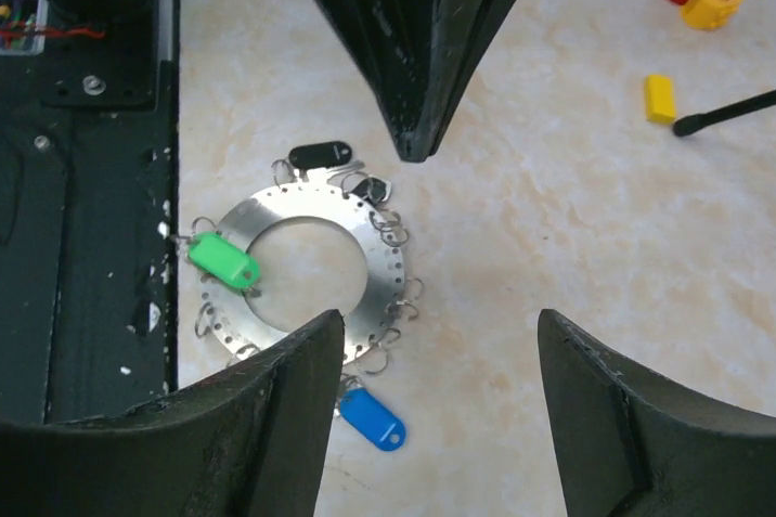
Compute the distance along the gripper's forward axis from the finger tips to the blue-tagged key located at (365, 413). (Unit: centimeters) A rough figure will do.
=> Approximately 4 cm
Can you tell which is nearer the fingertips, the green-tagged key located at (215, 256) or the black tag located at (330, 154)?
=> The green-tagged key
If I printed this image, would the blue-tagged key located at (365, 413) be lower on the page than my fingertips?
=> Yes
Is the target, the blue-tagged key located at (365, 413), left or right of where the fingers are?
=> Left
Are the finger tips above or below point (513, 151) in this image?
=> Below
